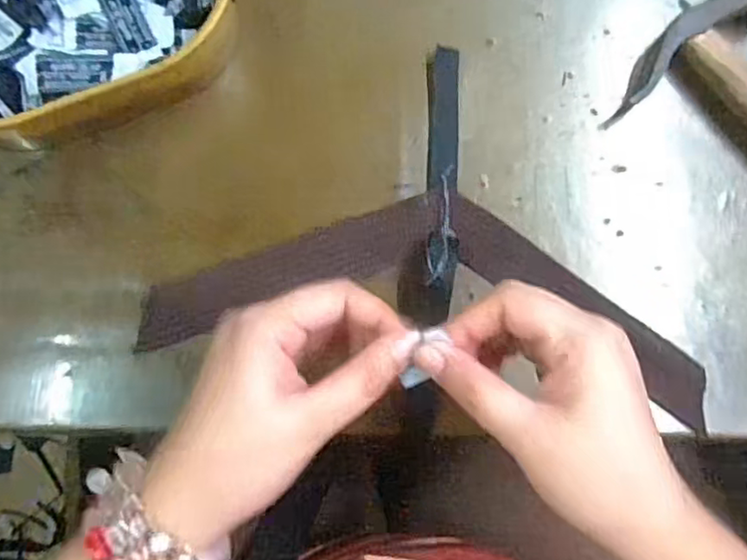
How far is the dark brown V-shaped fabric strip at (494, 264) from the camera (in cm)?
34.8
